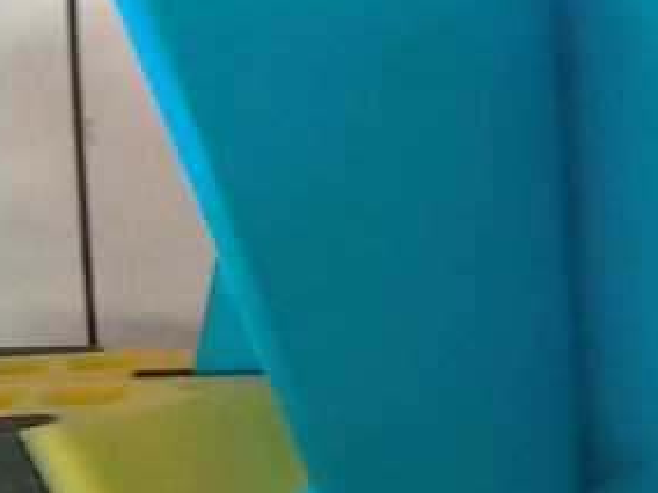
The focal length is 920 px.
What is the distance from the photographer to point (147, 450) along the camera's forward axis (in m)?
0.116

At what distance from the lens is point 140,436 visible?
4.57 inches

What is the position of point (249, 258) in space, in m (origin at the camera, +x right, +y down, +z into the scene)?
(-0.007, 0.001, 0.083)

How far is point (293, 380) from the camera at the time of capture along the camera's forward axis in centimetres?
8.7

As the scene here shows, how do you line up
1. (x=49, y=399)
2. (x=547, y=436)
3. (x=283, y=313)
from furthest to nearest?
(x=49, y=399), (x=547, y=436), (x=283, y=313)

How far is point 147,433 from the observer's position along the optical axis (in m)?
0.117

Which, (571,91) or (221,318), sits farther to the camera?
(221,318)

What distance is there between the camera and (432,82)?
92 mm

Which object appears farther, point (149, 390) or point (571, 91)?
point (149, 390)

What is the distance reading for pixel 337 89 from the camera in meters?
0.086

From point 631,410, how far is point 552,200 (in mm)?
27

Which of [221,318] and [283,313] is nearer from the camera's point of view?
[283,313]

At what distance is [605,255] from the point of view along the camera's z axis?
107 millimetres

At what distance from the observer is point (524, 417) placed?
0.340ft

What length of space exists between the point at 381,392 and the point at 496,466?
0.020m

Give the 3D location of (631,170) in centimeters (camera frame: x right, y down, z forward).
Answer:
(3.5, -0.9, 10.4)

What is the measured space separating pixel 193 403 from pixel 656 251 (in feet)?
0.203

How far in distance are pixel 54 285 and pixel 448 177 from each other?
13.4 centimetres

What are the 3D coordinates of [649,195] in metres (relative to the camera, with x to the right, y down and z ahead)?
(0.037, -0.006, 0.102)

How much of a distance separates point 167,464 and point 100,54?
4.05 inches

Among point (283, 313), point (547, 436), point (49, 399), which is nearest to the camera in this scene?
point (283, 313)

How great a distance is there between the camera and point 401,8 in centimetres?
9.0

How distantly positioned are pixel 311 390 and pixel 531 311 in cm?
3.0
